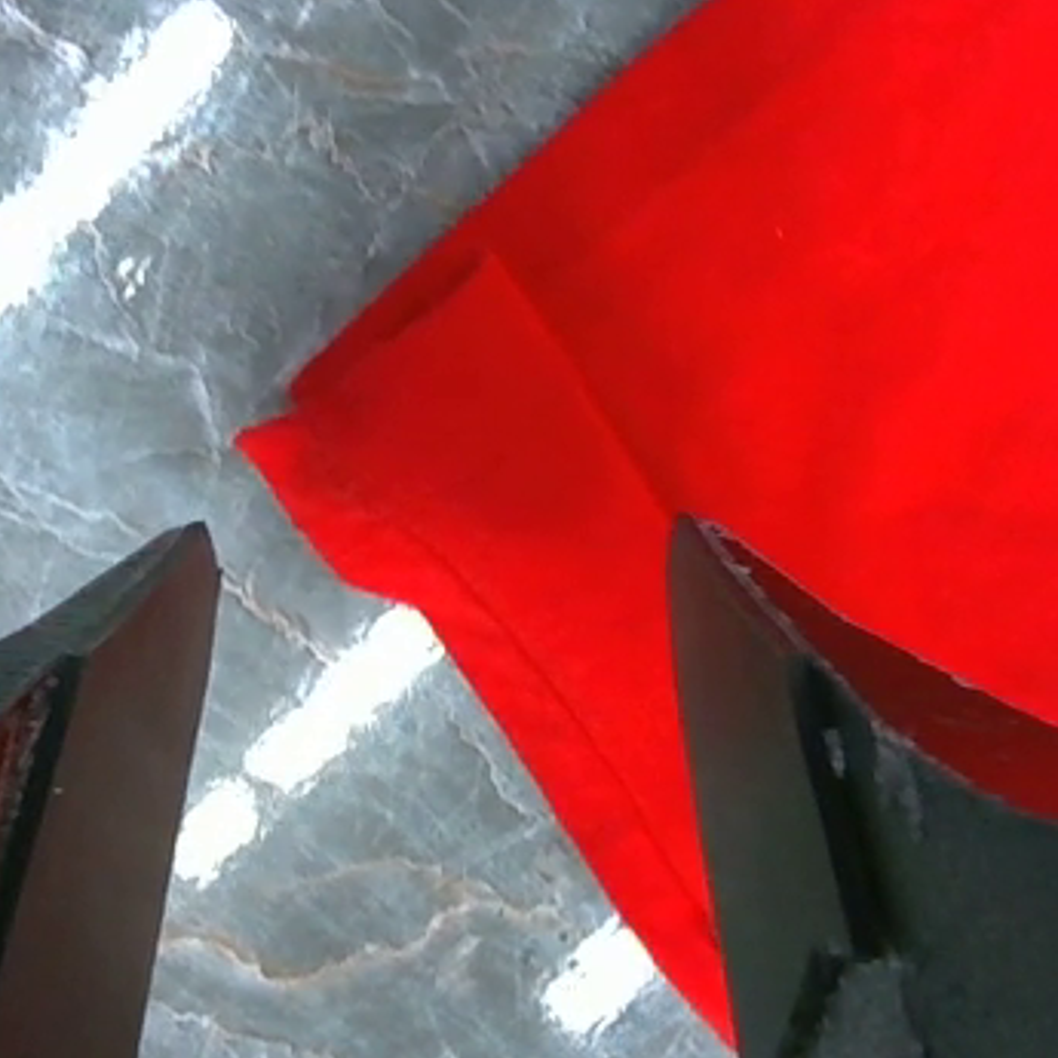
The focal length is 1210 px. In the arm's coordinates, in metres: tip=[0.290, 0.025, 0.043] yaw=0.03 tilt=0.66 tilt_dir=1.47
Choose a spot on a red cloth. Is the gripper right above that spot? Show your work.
Red cloth: pixel (973, 265)
Spot straight below the gripper: (417, 482)
Offset right in the picture ~ 0.084 m
Offset up in the picture ~ 0.031 m
Picture right, in the arm's axes = (cos(yaw), sin(yaw)) = (cos(0.03), sin(0.03)) = (1.000, 0.030)
Picture up, in the arm's axes = (-sin(yaw), cos(yaw)) = (-0.030, 1.000)
Move = offset right * picture right + offset up * picture up = 0.084 * (1.000, 0.030) + 0.031 * (-0.030, 1.000) = (0.083, 0.034) m
New position = tip + move = (0.290, 0.025) + (0.083, 0.034) = (0.373, 0.059) m
Distance to move = sqrt(0.083**2 + 0.034**2) = 0.090 m
Lined up (within 0.02 m)? 0.090 >= 0.02, so no
